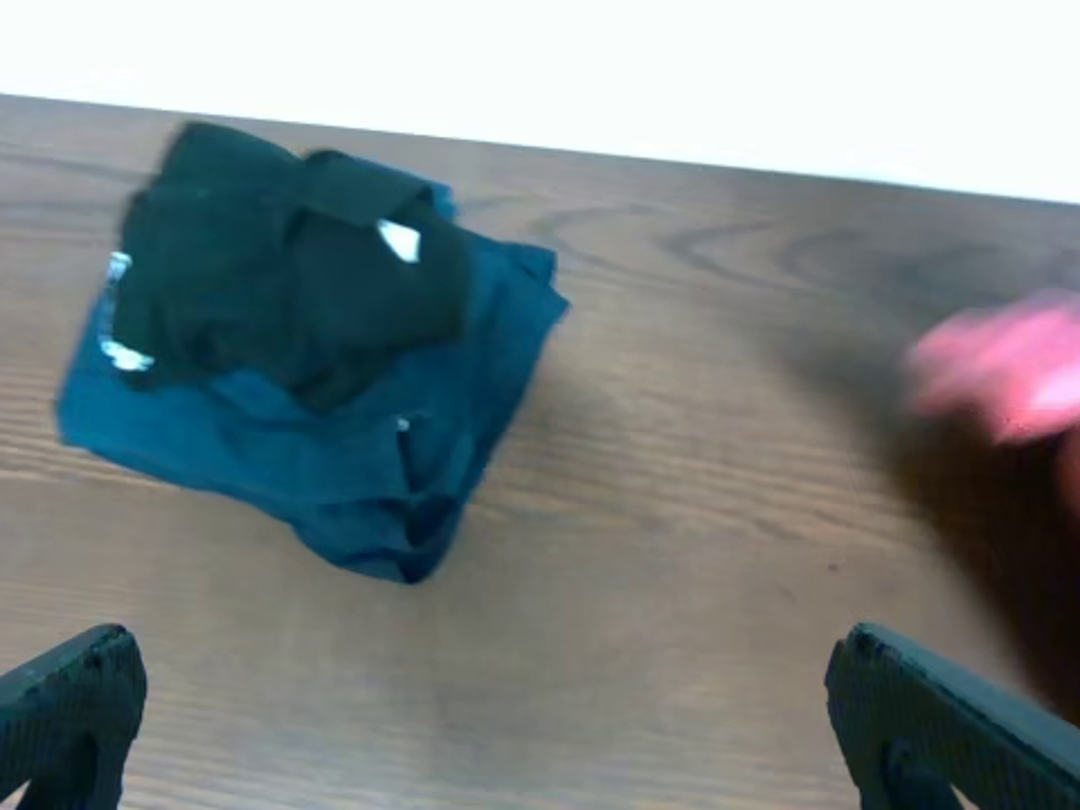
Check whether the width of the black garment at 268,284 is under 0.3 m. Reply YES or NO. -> YES
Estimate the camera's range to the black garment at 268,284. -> Its depth is about 0.408 m.
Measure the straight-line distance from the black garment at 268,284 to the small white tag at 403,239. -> About 0.094 m.
